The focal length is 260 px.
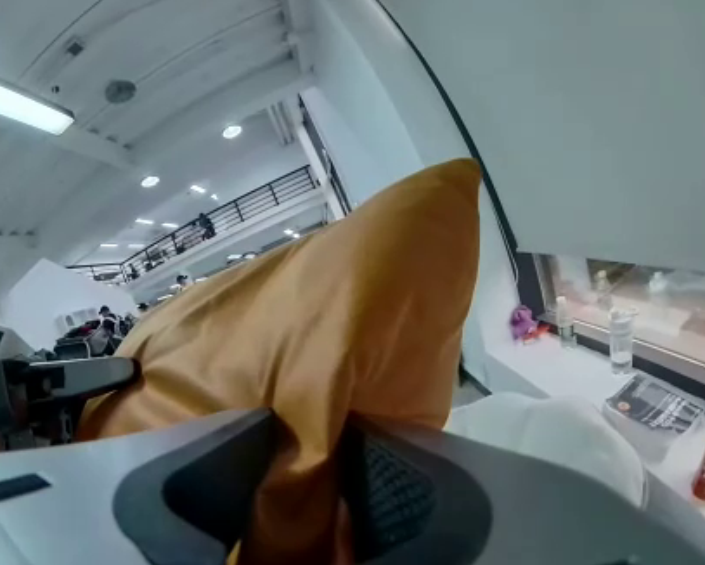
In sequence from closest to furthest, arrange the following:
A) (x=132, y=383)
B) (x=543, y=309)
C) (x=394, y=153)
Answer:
1. (x=132, y=383)
2. (x=543, y=309)
3. (x=394, y=153)

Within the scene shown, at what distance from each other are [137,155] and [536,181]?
120.40 inches

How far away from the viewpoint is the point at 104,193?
1.913 meters

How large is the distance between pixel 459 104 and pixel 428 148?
0.240m

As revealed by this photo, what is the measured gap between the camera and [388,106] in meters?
1.119

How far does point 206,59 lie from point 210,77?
0.703 ft

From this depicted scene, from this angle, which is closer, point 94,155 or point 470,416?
point 470,416

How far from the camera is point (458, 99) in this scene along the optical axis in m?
0.994

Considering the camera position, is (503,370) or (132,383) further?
(503,370)

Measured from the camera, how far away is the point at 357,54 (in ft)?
3.568

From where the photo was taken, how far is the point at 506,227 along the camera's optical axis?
1.144m

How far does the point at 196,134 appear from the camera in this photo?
6.513ft

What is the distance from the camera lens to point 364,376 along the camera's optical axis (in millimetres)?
101

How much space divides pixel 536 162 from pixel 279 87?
220.3 cm

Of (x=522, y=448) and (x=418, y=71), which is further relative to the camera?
(x=418, y=71)

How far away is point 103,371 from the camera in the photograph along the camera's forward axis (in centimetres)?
14.6

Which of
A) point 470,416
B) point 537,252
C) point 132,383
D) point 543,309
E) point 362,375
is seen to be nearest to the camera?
point 362,375

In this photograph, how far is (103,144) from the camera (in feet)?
4.966

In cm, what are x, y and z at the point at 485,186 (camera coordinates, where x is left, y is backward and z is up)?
(-62.3, -113.9, 43.8)

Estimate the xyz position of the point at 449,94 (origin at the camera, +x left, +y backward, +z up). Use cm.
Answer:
(-46.1, -103.1, 83.8)

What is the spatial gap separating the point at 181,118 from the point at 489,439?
10.243ft

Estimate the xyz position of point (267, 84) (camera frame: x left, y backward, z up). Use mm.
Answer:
(711, -1973, 1820)

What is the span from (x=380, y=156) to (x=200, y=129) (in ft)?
5.598
